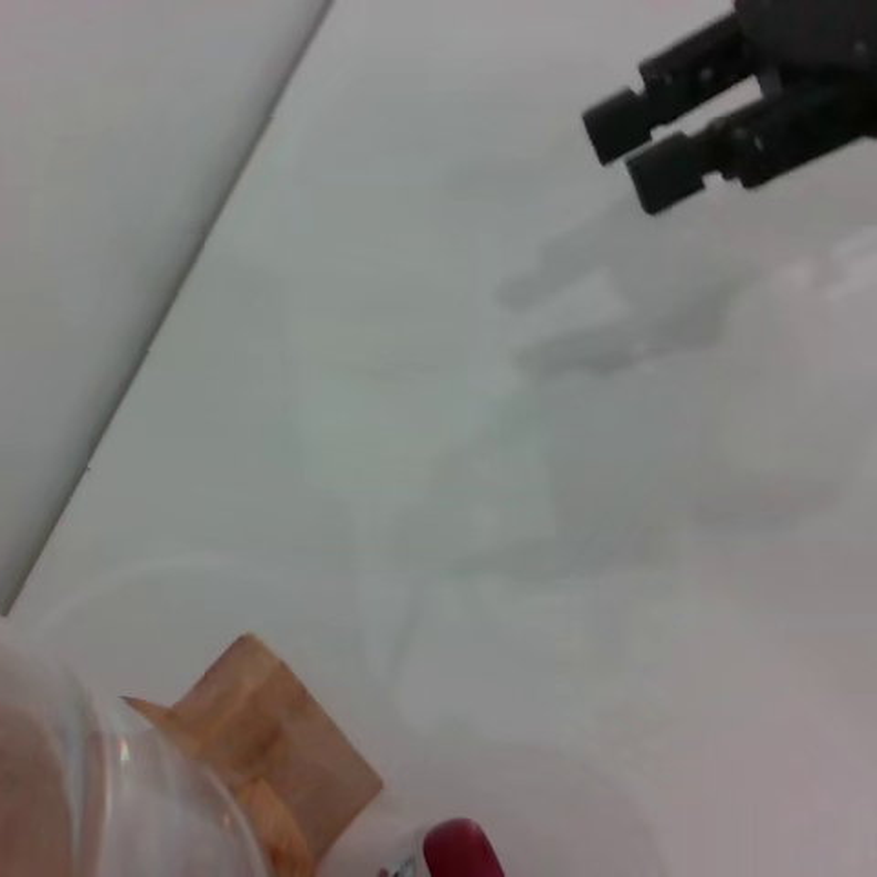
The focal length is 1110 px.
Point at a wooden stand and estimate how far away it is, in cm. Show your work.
Location: (245, 720)
Opposite edges: (225, 781), (315, 704)
Span in the image = sqrt((315 - 225)^2 + (781 - 704)^2) = 118 px
Physical span: about 3.3 cm
Depth = focal length * physical span / span in the image = 1110 * 3.3 / 118 = 31.0 cm
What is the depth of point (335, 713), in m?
0.414
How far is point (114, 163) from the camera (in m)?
0.482
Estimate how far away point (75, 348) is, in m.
0.485
